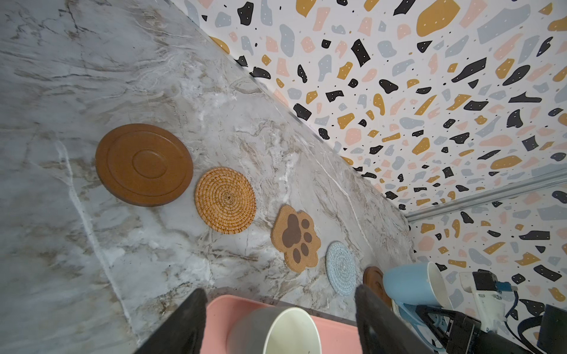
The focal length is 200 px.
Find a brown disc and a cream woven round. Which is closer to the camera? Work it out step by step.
Brown disc: pixel (144, 162), depth ≈ 26.3 cm
Cream woven round: pixel (225, 198), depth ≈ 32.4 cm
Compare the depths: 26.3 < 32.4
Closer: brown disc
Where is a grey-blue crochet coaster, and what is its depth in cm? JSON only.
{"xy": [339, 262], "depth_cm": 44.9}
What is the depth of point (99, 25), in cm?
29.7
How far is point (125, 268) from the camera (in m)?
0.222
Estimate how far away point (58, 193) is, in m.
0.209
